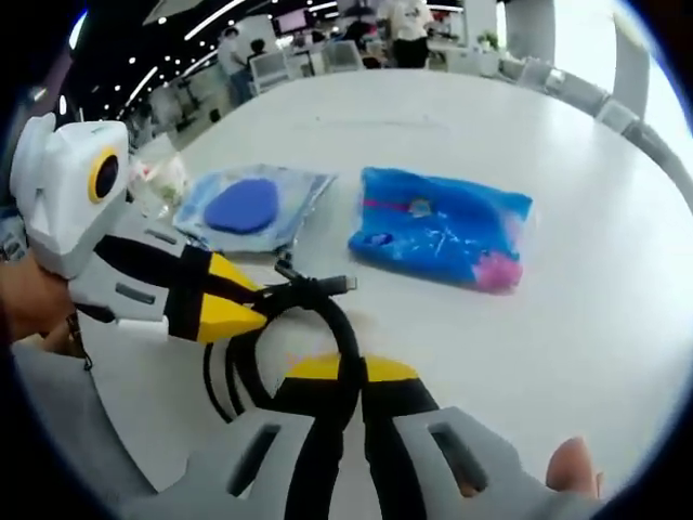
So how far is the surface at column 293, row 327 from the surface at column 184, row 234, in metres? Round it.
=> Best guess: 0.20 metres.
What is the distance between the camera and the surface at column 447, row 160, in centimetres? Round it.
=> Maybe 24 centimetres.
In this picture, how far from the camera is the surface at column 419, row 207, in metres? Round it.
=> The depth is 0.16 metres.
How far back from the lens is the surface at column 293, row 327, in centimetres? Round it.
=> Roughly 15 centimetres from the viewpoint.
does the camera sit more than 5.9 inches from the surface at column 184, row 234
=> Yep.
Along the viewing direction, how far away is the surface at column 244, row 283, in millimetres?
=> It's 144 millimetres away.
